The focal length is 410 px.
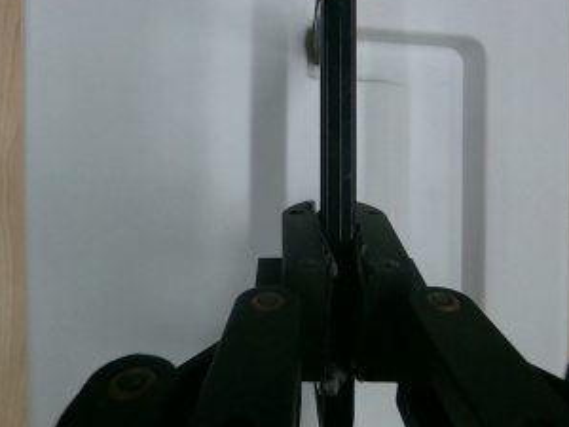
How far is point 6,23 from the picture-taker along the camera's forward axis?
0.252 m

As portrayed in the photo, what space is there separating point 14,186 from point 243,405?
0.262 metres

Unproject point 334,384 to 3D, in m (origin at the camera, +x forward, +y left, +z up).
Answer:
(0.090, -0.011, -0.037)

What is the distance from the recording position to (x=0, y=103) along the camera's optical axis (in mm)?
252

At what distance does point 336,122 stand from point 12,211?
243 mm

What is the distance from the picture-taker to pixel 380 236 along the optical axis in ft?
0.294

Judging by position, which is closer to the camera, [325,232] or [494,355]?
[494,355]

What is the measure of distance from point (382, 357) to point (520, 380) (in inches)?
1.20

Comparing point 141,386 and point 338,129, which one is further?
point 338,129

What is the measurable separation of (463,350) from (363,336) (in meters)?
0.023

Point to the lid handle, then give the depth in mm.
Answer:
(336, 101), 89 mm

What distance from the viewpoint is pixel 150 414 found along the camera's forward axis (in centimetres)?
5.2

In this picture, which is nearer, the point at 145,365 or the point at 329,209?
the point at 145,365

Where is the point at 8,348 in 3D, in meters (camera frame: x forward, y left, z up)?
(0.255, 0.169, -0.082)

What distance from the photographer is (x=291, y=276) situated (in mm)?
78

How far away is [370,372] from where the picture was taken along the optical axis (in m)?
0.082

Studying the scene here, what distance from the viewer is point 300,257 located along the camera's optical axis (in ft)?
0.268

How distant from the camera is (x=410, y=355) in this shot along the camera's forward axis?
0.072 m
